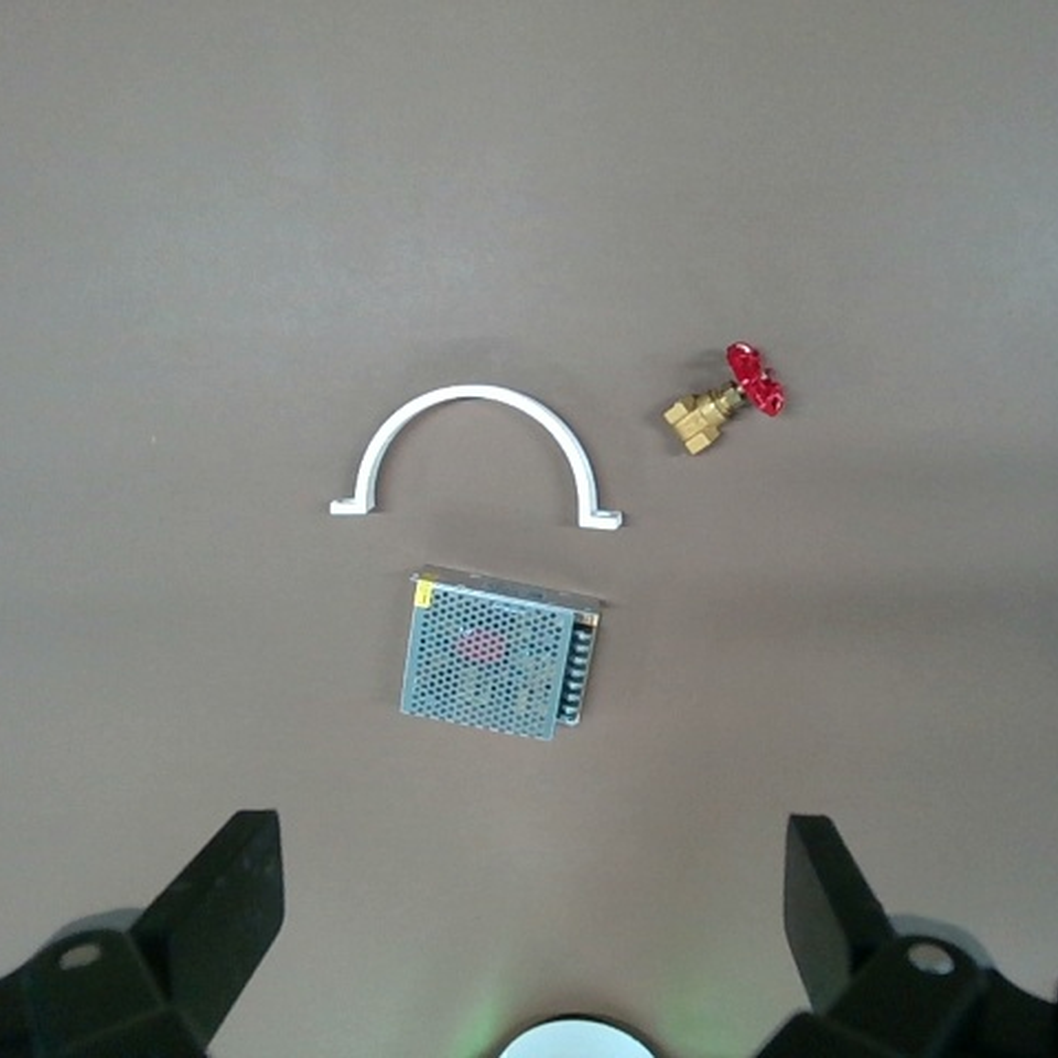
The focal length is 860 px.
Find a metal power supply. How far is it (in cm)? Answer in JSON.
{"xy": [499, 649], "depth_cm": 58.6}
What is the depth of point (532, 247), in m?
0.560
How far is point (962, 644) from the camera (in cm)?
59.8
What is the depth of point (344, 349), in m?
0.583
